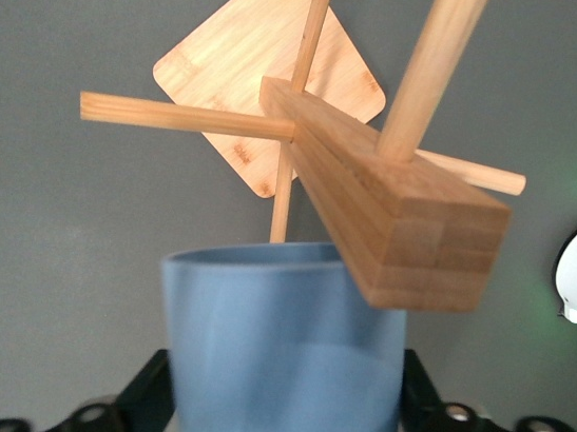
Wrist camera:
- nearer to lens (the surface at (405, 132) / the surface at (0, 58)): The surface at (405, 132)
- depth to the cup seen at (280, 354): 4 inches
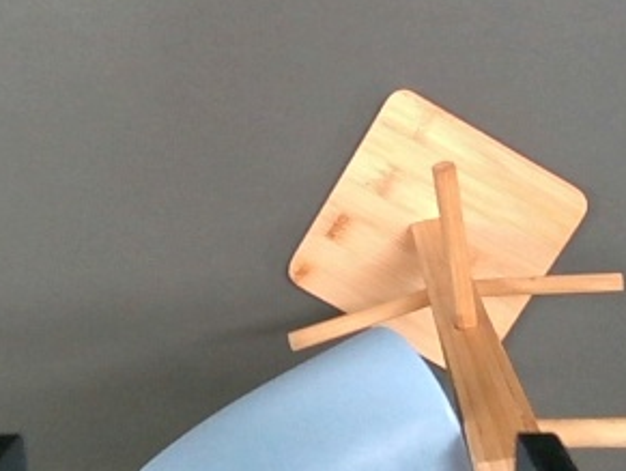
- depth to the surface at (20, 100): 23 inches
